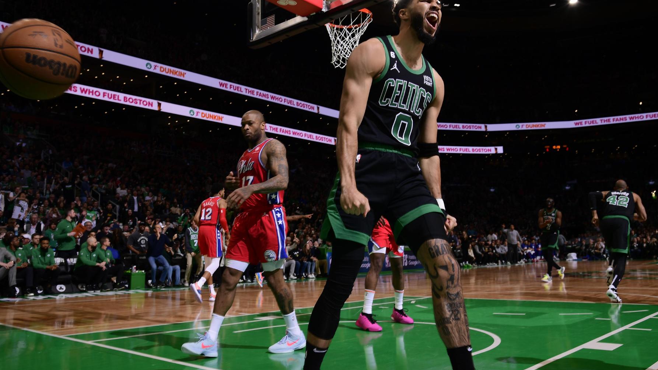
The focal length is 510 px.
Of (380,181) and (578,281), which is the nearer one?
(380,181)

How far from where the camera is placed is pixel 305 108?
27864 millimetres

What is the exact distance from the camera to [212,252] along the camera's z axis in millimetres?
8420

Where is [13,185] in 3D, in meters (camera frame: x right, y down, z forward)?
(-9.01, 0.00, 14.64)

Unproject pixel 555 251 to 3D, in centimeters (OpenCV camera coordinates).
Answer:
(552, 162, 1234)

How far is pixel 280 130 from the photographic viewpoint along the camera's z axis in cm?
2674

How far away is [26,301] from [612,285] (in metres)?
9.40

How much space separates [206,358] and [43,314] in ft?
13.6

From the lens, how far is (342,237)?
8.08 feet

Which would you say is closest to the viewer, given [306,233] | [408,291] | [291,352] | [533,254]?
[291,352]

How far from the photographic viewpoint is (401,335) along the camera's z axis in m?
4.84

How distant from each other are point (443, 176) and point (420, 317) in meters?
34.3

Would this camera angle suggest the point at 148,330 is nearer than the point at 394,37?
No

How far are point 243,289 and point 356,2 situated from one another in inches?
269

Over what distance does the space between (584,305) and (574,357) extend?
11.3ft

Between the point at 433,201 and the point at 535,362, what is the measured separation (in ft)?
5.89

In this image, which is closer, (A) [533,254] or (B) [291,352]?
(B) [291,352]

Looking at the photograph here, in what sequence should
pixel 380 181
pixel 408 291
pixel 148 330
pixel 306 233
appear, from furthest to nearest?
pixel 306 233 > pixel 408 291 > pixel 148 330 > pixel 380 181

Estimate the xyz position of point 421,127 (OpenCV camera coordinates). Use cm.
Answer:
(56, -35, 307)

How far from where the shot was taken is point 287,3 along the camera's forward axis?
6.81 metres

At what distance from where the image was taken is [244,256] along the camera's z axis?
4402mm

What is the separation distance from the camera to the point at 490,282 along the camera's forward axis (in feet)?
38.5

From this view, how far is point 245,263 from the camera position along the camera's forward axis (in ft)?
14.4
